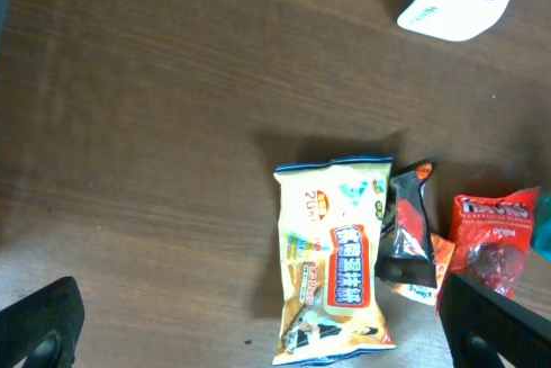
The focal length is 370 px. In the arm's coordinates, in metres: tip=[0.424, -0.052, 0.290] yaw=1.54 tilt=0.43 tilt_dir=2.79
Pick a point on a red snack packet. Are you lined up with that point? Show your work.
Red snack packet: pixel (491, 229)
Going straight down, the gripper lands at: (223, 183)
Error right in the picture: about 0.291 m
Error up in the picture: about -0.046 m
Picture right, in the arm's axes = (cos(yaw), sin(yaw)) = (cos(1.54), sin(1.54)) = (0.031, 1.000)
Picture up, in the arm's axes = (-sin(yaw), cos(yaw)) = (-1.000, 0.031)
Move = error right * picture right + error up * picture up = 0.291 * (0.031, 1.000) + (-0.046) * (-1.000, 0.031) = (0.055, 0.290) m
Target = tip + move = (0.424, -0.052) + (0.055, 0.290) = (0.479, 0.238) m
Length of the move = sqrt(0.055^2 + 0.290^2) = 0.295 m
Lined up (within 0.02 m)? 0.295 >= 0.02, so no
